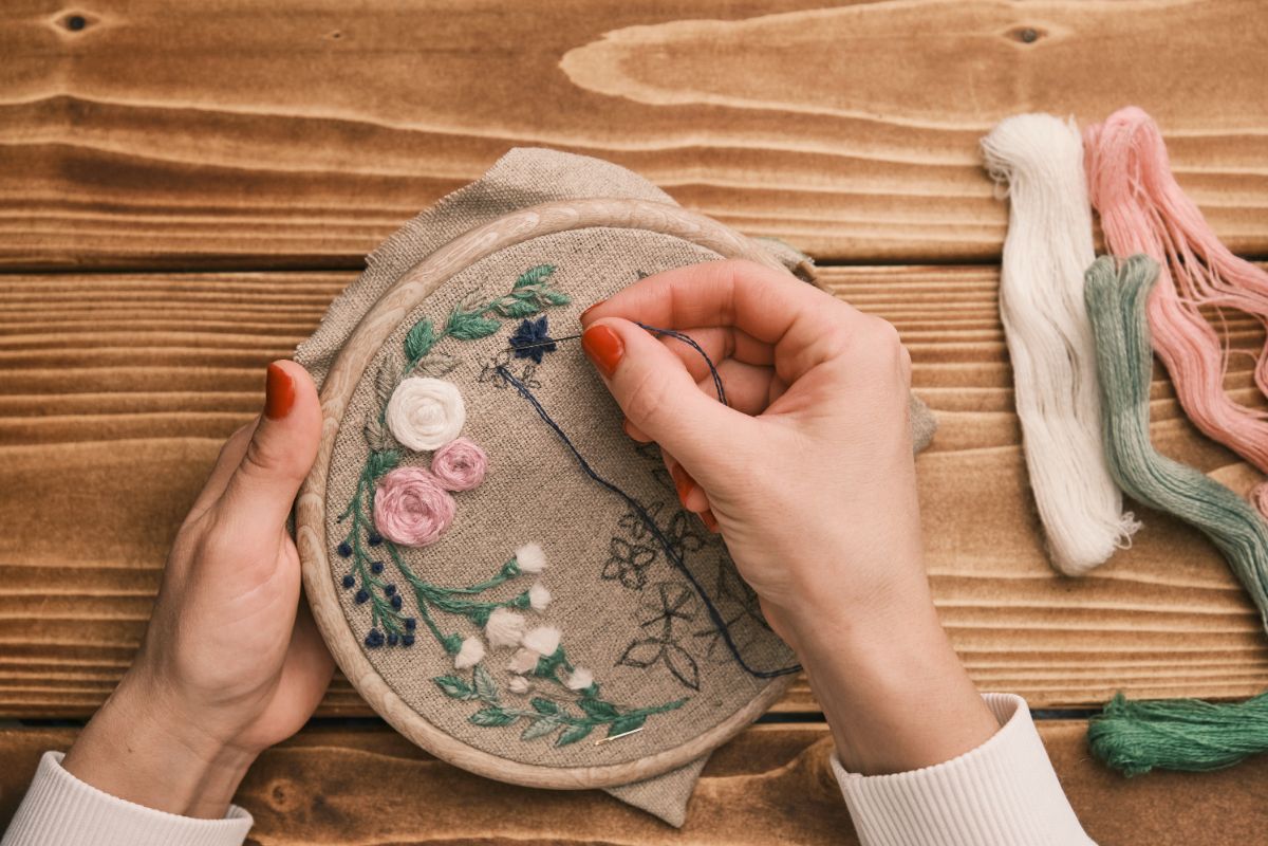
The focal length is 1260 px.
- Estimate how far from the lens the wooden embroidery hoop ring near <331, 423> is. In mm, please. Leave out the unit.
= 377
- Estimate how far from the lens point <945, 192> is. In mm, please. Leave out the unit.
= 450
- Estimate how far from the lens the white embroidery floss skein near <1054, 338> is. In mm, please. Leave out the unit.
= 432
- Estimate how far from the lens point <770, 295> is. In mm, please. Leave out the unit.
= 371
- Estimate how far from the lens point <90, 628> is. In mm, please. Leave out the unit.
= 428
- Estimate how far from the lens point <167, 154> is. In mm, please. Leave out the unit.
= 447
